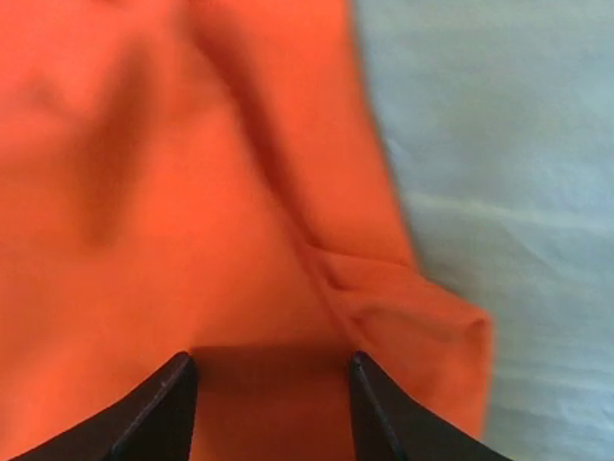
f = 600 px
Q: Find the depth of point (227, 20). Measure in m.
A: 0.137 m
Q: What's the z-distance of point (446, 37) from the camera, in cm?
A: 14.0 cm
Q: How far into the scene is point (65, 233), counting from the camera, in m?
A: 0.134 m
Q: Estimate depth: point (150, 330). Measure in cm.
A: 13.8 cm
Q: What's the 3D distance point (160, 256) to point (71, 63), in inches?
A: 1.8 in
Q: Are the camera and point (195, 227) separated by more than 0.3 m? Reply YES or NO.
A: NO
